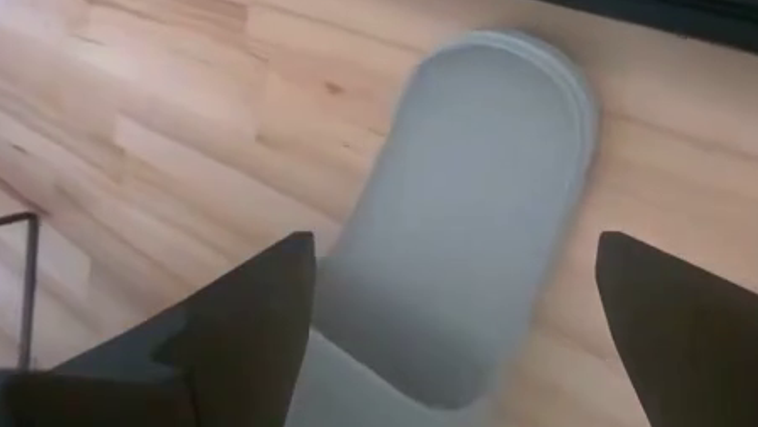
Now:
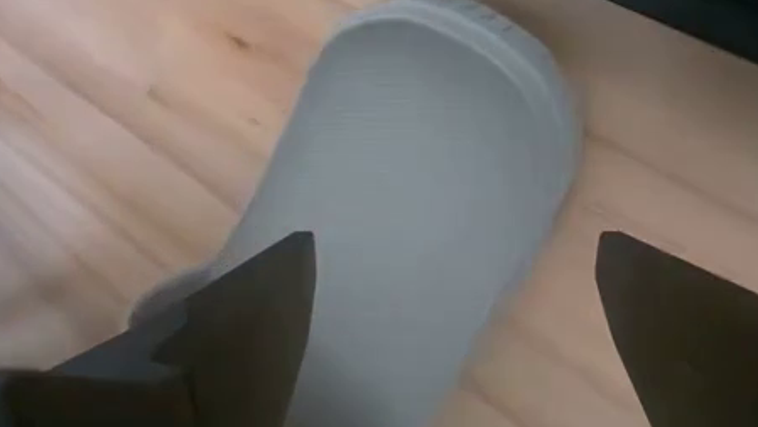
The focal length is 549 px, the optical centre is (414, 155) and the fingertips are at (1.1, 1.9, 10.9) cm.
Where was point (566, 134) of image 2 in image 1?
[590, 116]
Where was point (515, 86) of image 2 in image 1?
[555, 85]
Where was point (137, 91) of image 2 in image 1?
[247, 140]
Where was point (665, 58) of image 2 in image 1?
[668, 56]
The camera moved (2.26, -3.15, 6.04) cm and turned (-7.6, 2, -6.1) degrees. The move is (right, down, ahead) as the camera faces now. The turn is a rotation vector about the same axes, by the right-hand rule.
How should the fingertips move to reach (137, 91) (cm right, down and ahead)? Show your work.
Same point in image 1: (247, 140)
Lens distortion: small
With the camera's turn undone = (247, 140) rotated by (7.6, -2, 6.1) degrees = (230, 47)
Parallax in x = 230 - 137 = 93 px
Pixels from centre = 230 - 414 = -184 px
Depth = (focal length × move right - pixels from centre × move ahead) / parallax = (549 × 2.26 - (-184) × 6.04) / 93 = (1240.74 - (-1111.36)) / 93 = 2352.1 / 93 = 25.3 cm
Right of the camera = (x - centre x) × depth / focal length = (137 - 414) × 25.3 / 549 = -12.8 cm
Down from the camera = (y - centre y) × depth / focal length = (91 - 155) × 25.3 / 549 = -2.9 cm
Offset = (right, down, depth) - fingertips = (-12.8, -2.9, 25.3) - (1.1, 1.9, 10.9) = (-13.9, -4.8, 14.4) cm
Between the fingers? no
